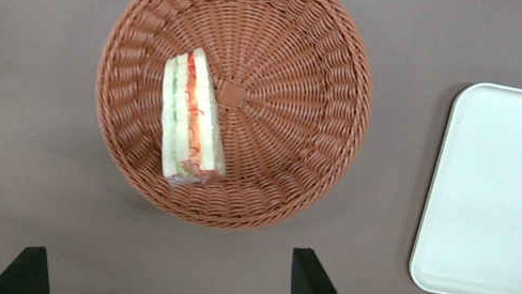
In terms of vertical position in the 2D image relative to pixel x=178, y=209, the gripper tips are further down.
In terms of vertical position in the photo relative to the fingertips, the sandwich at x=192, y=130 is further up.
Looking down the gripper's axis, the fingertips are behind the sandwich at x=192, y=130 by 238 mm.
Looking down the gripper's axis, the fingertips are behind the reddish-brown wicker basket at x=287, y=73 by 322 mm.
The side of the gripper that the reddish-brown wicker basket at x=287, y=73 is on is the right.
